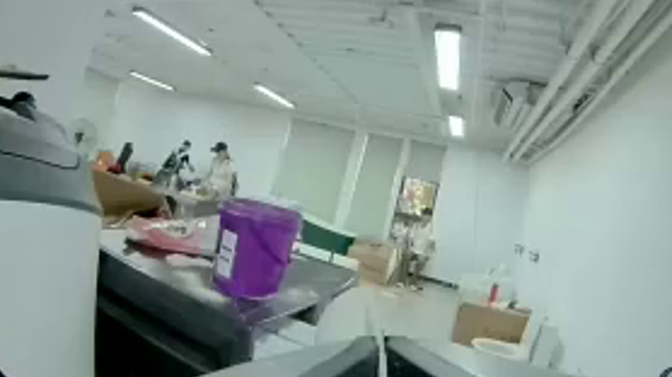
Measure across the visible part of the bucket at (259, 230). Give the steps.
Actual size ≈ 12.9 cm
Edge pixels: (221, 246), (291, 254)
Size in pixels = √((291 - 221)² + (254 - 246)²) = 70 px
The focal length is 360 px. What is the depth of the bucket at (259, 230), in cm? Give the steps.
Depth = focal length × actual size / size in pixels = 360 × 12.9 / 70 = 66.3 cm
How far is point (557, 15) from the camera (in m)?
2.361
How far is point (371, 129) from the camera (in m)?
5.495
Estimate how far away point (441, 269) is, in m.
5.140
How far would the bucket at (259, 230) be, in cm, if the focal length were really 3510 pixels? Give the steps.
Depth = focal length × actual size / size in pixels = 3510 × 12.9 / 70 = 646.8 cm
